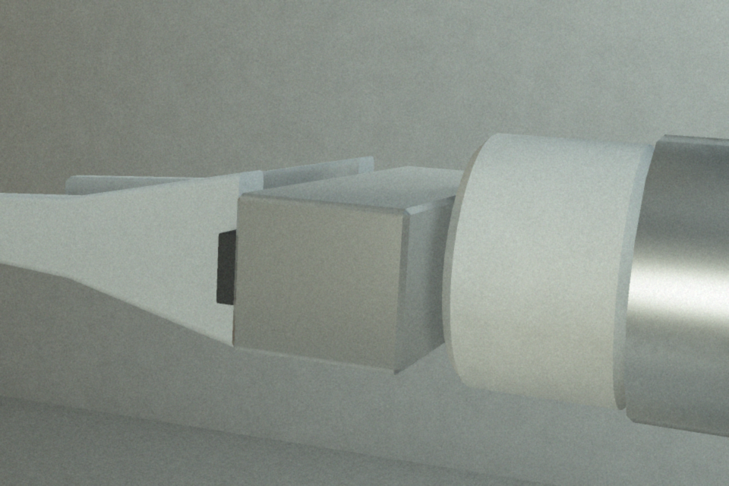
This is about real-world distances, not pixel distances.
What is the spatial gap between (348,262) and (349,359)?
0.022 metres

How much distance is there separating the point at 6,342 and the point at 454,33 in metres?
1.490

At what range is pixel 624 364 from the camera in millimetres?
252

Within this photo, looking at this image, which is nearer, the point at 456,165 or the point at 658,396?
the point at 658,396

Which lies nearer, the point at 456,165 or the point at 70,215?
the point at 70,215

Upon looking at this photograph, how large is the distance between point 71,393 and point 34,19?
0.979m

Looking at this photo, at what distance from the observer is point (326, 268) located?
247 millimetres

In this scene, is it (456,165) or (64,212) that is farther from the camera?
(456,165)

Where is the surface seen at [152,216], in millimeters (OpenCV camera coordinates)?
(-53, -7, 280)

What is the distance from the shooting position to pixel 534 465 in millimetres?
2589

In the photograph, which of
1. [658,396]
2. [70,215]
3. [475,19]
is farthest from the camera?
[475,19]

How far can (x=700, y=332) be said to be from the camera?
0.795ft

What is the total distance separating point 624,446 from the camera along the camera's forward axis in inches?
98.71

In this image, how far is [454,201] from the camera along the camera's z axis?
27.0 centimetres

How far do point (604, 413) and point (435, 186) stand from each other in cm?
230.8

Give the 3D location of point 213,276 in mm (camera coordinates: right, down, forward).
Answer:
(-37, 8, 274)

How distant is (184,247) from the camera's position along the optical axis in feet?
0.907

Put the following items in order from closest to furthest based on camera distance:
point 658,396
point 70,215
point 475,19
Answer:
point 658,396
point 70,215
point 475,19

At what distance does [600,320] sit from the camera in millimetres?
252

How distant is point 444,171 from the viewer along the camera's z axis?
343 millimetres

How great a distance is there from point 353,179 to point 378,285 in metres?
0.064

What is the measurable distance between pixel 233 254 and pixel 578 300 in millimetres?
79

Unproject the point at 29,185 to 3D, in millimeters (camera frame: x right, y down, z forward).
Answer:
(-871, -149, 2929)
